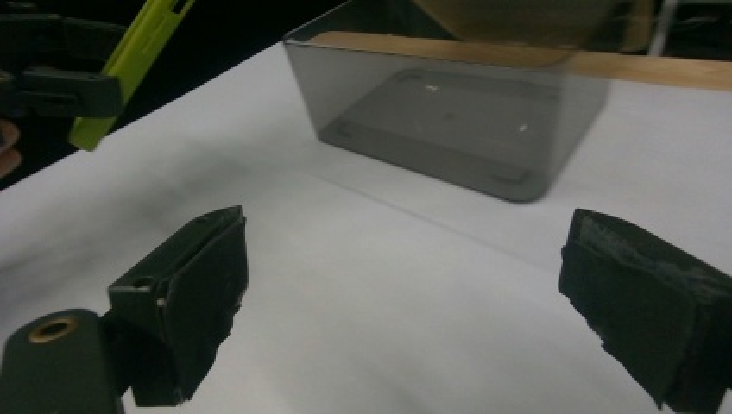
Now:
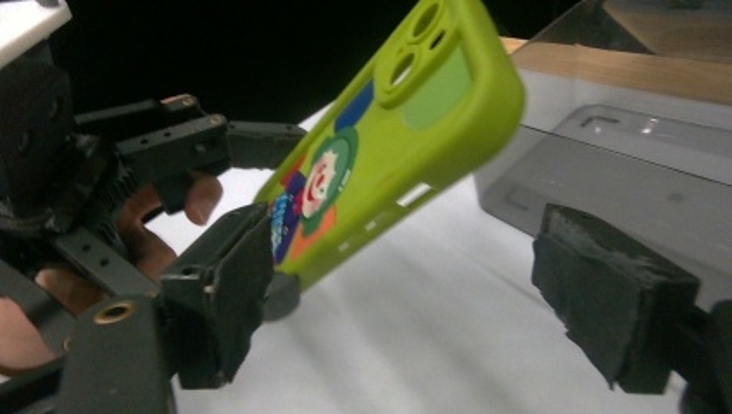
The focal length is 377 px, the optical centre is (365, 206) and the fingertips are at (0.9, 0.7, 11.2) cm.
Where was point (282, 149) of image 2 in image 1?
[111, 39]
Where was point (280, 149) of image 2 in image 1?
[109, 39]
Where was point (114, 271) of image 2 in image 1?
out of view
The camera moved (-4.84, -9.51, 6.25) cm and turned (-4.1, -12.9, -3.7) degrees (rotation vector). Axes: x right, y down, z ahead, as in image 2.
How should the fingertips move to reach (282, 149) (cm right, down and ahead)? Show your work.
In image 1: (111, 39)
Lens distortion: small
Corrected for the turn = (111, 39) rotated by (4.1, 12.9, 3.7) degrees = (224, 14)
Shift in y = 14 − 149 = -135 px
Pixels from centre = 14 − 206 = -192 px
Depth = (focal length × move down − pixels from centre × move ahead) ÷ shift = (377 × (-9.51) − (-192) × 6.25) ÷ (-135) = (-3585.27 − (-1200)) ÷ (-135) = -2385.27 ÷ (-135) = 17.7 cm
Right of the camera = (x − centre x) × depth ÷ focal length = (282 − 365) × 17.7 ÷ 377 = -3.9 cm
Down from the camera = (y − centre y) × depth ÷ focal length = (149 − 206) × 17.7 ÷ 377 = -2.7 cm
From the fingertips = (right, down, depth) − fingertips = (-3.9, -2.7, 17.7) − (0.9, 0.7, 11.2) = (-4.8, -3.4, 6.5) cm
Would the fingertips close on that exact spot? no
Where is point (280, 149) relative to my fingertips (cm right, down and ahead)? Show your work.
In image 1: (109, 39)
Lens distortion: small
Corrected for the turn = (109, 39) rotated by (4.1, 12.9, 3.7) degrees = (223, 14)
Shift in y = 14 − 149 = -135 px
Pixels from centre = 14 − 206 = -192 px
Depth = (focal length × move down − pixels from centre × move ahead) ÷ shift = (377 × (-9.51) − (-192) × 6.25) ÷ (-135) = (-3585.27 − (-1200)) ÷ (-135) = -2385.27 ÷ (-135) = 17.7 cm
Right of the camera = (x − centre x) × depth ÷ focal length = (280 − 365) × 17.7 ÷ 377 = -4.0 cm
Down from the camera = (y − centre y) × depth ÷ focal length = (149 − 206) × 17.7 ÷ 377 = -2.7 cm
From the fingertips = (right, down, depth) − fingertips = (-4.0, -2.7, 17.7) − (0.9, 0.7, 11.2) = (-4.9, -3.4, 6.5) cm
Would the fingertips close on that exact spot? no
